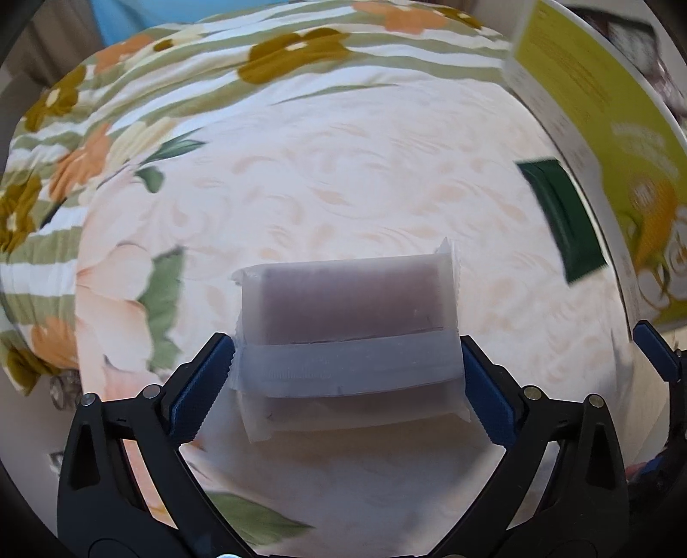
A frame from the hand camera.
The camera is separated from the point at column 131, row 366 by 10 cm.
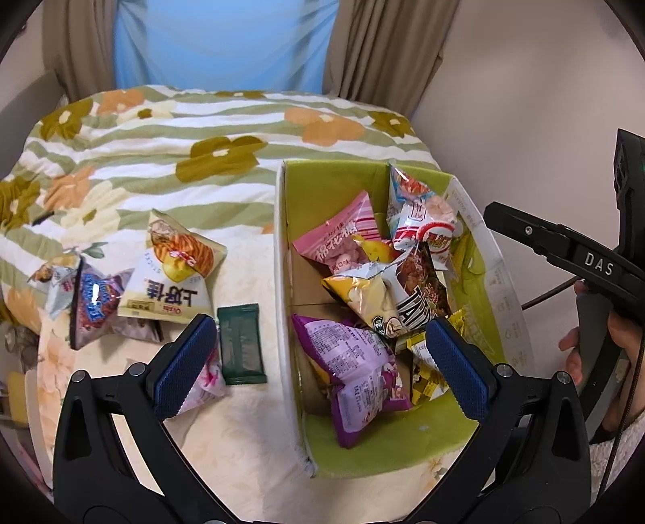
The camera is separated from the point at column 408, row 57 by 97 cm.
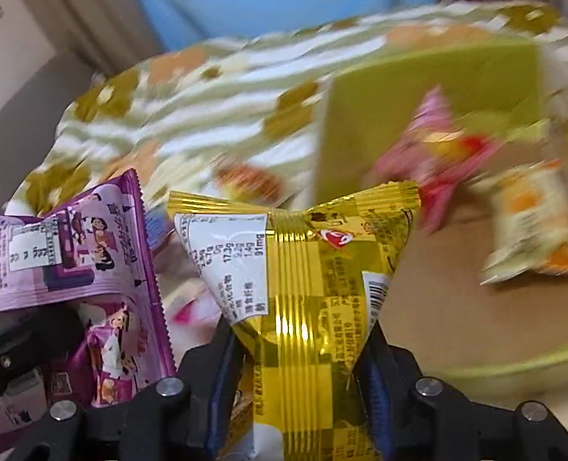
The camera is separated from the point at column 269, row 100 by 96 cm.
